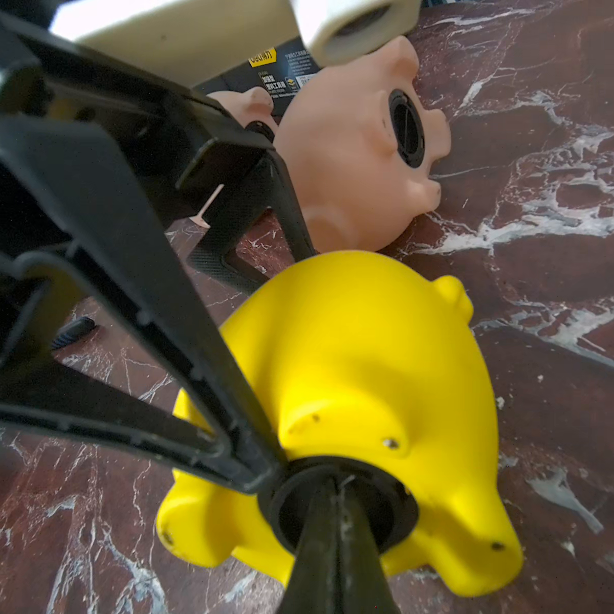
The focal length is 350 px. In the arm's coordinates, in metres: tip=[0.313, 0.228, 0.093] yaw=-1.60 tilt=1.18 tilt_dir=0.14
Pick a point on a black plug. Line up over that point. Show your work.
Black plug: pixel (393, 513)
Where the gripper would land: (335, 499)
Offset right in the image ≈ 0.016 m
Offset up in the image ≈ -0.005 m
Image right, in the arm's axes = (cos(yaw), sin(yaw)) = (cos(-1.60), sin(-1.60)) = (-0.029, -1.000)
Image up, in the arm's axes = (-sin(yaw), cos(yaw)) = (1.000, -0.029)
Move = offset right · image right + offset up · image up = 0.016 · (-0.029, -1.000) + (-0.005) · (1.000, -0.029) = (-0.005, -0.016) m
New position = tip + move = (0.313, 0.228) + (-0.005, -0.016) = (0.308, 0.212) m
Length of the move = √((-0.005)² + (-0.016)²) = 0.017 m
Lined up before the move (within 0.02 m)? 0.017 < 0.02, so yes
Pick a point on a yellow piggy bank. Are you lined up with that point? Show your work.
Yellow piggy bank: pixel (371, 360)
Where the gripper would land: (335, 499)
Offset right in the image ≈ 0.019 m
Offset up in the image ≈ 0.024 m
Image right, in the arm's axes = (cos(yaw), sin(yaw)) = (cos(-1.60), sin(-1.60)) = (-0.029, -1.000)
Image up, in the arm's axes = (-sin(yaw), cos(yaw)) = (1.000, -0.029)
Move = offset right · image right + offset up · image up = 0.019 · (-0.029, -1.000) + 0.024 · (1.000, -0.029) = (0.023, -0.020) m
New position = tip + move = (0.313, 0.228) + (0.023, -0.020) = (0.336, 0.208) m
Length of the move = √(0.023² + (-0.020)²) = 0.030 m
Lined up (within 0.02 m)? 0.030 ≥ 0.02, so no
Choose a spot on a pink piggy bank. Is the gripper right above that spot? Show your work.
Pink piggy bank: pixel (346, 176)
Where the gripper would land: (335, 499)
Offset right in the image ≈ 0.005 m
Offset up in the image ≈ 0.148 m
Image right, in the arm's axes = (cos(yaw), sin(yaw)) = (cos(-1.60), sin(-1.60)) = (-0.029, -1.000)
Image up, in the arm's axes = (-sin(yaw), cos(yaw)) = (1.000, -0.029)
Move = offset right · image right + offset up · image up = 0.005 · (-0.029, -1.000) + 0.148 · (1.000, -0.029) = (0.148, -0.009) m
New position = tip + move = (0.313, 0.228) + (0.148, -0.009) = (0.461, 0.219) m
Length of the move = √(0.148² + (-0.009)²) = 0.148 m
Lined up (within 0.02 m)? 0.148 ≥ 0.02, so no
